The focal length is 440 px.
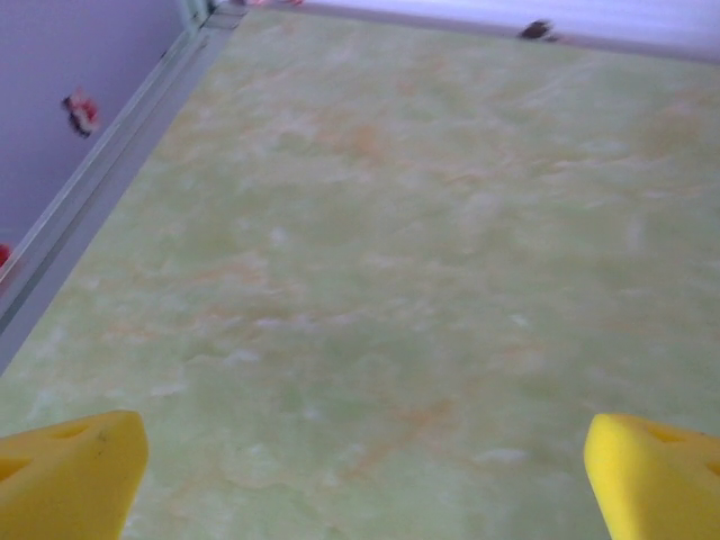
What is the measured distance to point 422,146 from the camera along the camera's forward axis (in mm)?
379

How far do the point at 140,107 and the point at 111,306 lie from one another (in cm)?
24.9

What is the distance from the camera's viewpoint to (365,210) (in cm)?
33.9

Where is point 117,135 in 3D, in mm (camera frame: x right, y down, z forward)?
(-233, -129, 421)

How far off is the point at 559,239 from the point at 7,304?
40.2 centimetres

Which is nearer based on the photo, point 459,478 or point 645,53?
point 459,478

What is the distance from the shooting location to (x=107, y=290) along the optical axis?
0.973 feet

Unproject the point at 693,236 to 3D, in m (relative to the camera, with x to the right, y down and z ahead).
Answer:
(0.251, -0.025, 0.330)

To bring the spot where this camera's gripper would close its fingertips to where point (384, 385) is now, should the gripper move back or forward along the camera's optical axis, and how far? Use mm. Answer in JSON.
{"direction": "forward", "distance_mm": 169}

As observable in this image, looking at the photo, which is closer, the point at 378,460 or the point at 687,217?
the point at 378,460

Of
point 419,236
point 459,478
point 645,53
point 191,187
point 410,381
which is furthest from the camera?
point 645,53

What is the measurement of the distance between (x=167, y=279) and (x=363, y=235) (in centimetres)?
14.1

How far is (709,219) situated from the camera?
339mm

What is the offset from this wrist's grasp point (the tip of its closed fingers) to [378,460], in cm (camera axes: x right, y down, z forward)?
(0.9, 7.5, 14.6)

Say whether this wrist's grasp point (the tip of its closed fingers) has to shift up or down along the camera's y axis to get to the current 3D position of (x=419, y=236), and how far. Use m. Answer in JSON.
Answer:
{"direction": "up", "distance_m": 0.054}

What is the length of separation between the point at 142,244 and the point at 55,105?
0.179 metres

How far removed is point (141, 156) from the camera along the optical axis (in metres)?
0.382

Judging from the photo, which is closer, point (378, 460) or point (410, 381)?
point (378, 460)

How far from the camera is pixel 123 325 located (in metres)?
0.283

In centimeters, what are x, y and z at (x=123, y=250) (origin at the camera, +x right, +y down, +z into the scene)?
(-17.0, -1.4, 31.5)

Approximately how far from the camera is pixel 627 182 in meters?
0.360

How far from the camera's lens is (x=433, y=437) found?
24.8cm

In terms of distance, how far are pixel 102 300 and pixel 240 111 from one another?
208 mm

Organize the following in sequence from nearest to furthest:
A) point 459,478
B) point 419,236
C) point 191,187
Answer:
1. point 459,478
2. point 419,236
3. point 191,187

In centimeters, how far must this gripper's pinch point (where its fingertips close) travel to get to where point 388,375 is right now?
17.7

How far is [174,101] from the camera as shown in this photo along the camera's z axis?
425 mm

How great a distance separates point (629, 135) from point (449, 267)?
0.752ft
